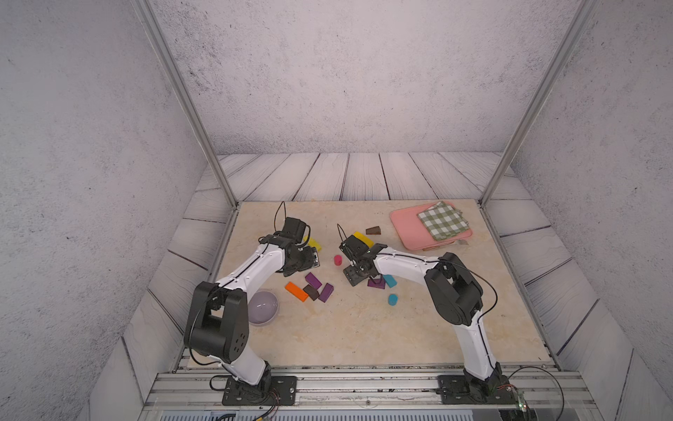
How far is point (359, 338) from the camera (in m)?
0.847
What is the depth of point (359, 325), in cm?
87.1
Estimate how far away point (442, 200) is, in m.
1.258
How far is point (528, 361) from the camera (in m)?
0.798
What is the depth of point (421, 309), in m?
0.905
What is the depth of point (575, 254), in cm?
78.4
